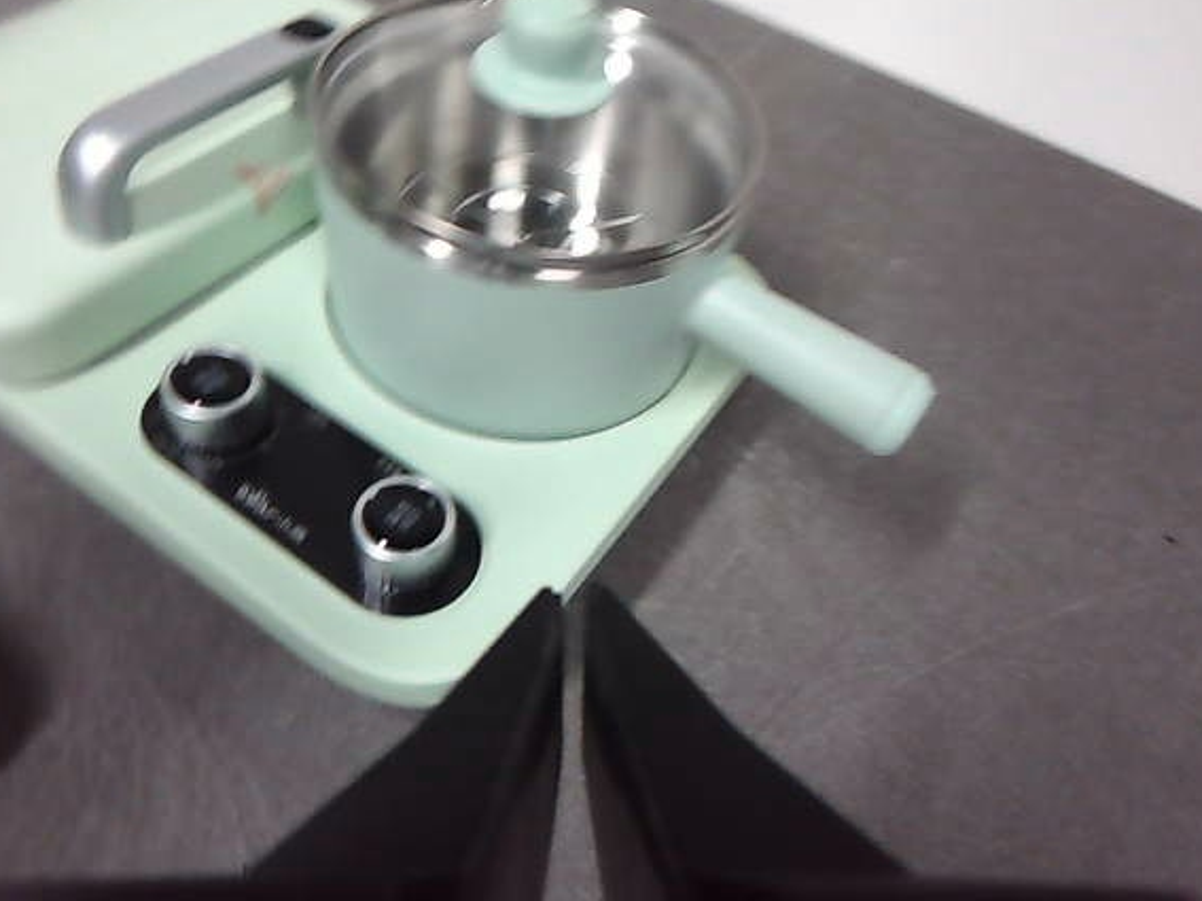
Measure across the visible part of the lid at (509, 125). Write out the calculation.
Physical size: about 15.6 cm
Opposite edges: (314, 110), (758, 146)
Size in pixels = sqrt((758 - 314)^2 + (146 - 110)^2) = 445 px
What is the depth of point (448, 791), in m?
0.08
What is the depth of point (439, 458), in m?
0.34
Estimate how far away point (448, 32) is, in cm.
36.1
